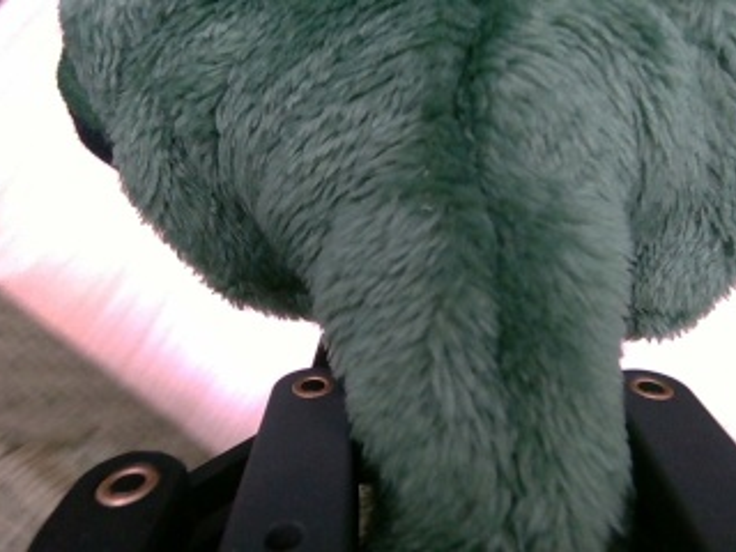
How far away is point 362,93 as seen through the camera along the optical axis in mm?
65

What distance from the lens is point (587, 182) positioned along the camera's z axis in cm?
6.1

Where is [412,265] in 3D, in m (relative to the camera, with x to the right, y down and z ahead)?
(0.006, -0.001, 0.064)

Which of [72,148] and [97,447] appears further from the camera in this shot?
[72,148]

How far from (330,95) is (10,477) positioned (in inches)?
6.17

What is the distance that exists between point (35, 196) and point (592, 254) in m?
0.357

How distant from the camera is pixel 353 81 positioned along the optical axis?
6.5 cm

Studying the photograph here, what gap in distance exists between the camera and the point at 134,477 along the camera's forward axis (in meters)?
0.065

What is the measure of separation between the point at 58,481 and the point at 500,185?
163mm

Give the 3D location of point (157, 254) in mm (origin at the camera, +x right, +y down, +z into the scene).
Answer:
(-124, -13, 306)

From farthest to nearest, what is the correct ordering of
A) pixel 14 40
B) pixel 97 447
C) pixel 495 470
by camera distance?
pixel 14 40, pixel 97 447, pixel 495 470

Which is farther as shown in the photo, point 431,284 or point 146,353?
point 146,353

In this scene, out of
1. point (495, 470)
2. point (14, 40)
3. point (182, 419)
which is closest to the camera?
point (495, 470)

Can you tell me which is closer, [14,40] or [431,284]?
[431,284]

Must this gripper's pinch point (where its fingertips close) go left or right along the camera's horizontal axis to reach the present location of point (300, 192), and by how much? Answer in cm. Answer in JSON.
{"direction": "left", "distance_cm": 2.8}

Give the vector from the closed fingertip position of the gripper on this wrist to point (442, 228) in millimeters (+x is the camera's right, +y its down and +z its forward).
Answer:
(-9, -13, -49)

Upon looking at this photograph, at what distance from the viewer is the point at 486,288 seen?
6.2cm

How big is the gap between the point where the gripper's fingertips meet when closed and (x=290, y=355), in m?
0.184

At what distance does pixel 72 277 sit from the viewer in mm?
308

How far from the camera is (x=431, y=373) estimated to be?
6.3 centimetres

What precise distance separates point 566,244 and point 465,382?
21 mm

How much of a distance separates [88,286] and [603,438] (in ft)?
1.025

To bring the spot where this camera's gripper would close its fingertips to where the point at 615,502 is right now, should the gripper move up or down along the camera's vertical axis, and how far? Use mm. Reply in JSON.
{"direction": "down", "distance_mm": 21}

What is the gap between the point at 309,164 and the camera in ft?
0.219

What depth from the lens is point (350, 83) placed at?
0.215 ft

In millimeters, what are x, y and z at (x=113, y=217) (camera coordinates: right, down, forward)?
(-154, -36, 316)

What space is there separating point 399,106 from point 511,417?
0.042 m
